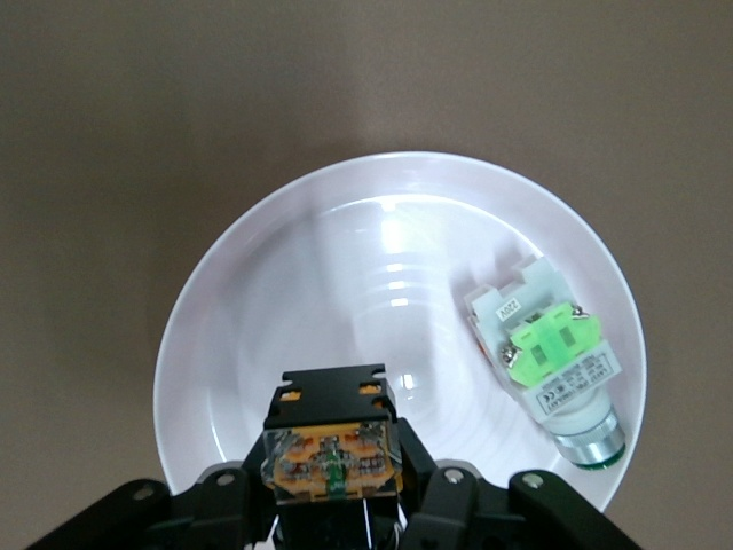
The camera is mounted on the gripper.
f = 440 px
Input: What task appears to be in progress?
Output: Handling an electrical component at a plate
Input: Looking at this photo, would you say the surface at (638,427) is nearer to the camera than the spot @ (330,448)?
Output: no
Input: Which one is deeper in the image, the surface at (4,360) or the surface at (354,454)?
Output: the surface at (4,360)
Input: Could you estimate how far the surface at (111,408) is from the camera?
Output: about 16.8 cm
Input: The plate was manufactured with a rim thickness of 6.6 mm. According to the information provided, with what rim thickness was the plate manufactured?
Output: The plate was manufactured with a rim thickness of 6.6 mm.
Input: depth from camera for the surface at (540,298)
Output: about 16.0 cm
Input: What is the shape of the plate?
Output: Round
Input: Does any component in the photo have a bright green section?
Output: Yes, one component has a bright green section.
